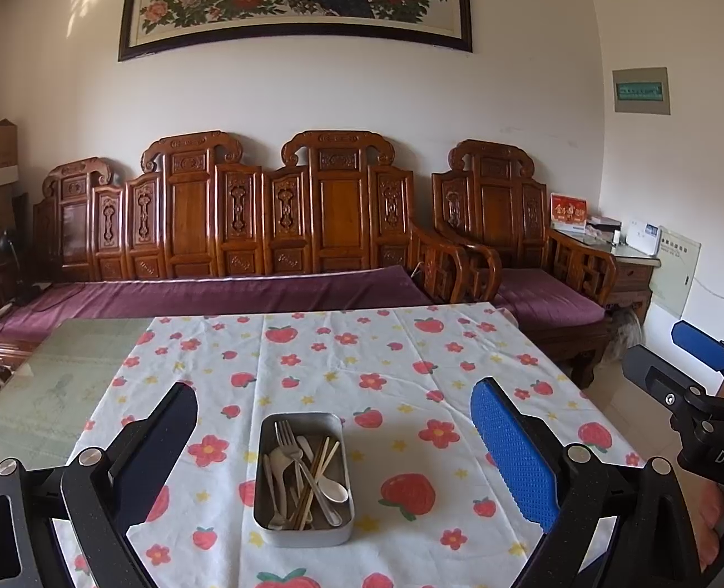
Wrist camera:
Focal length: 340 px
- What's the distance to the white spoon located at <336, 491> from the camera position?
- 1.4 feet
- Estimate how far from the lens the fork located at <286, 438> is.
- 1.6 feet
- What's the spatial distance between the fork located at <286, 438> and the white spoon located at <336, 491>?
- 0.4 feet
- I'd like to know the distance between the rectangular metal tin located at <302, 532> and the surface at <234, 277>.
- 4.3 feet
- Distance from the surface at <150, 107> to the surface at <385, 165>?
- 4.0 feet
- From this vantage point, how far off is the rectangular metal tin located at <302, 532>?
- 1.0 feet
- In this picture, how far from the camera is the surface at <382, 204>?
- 5.1 feet
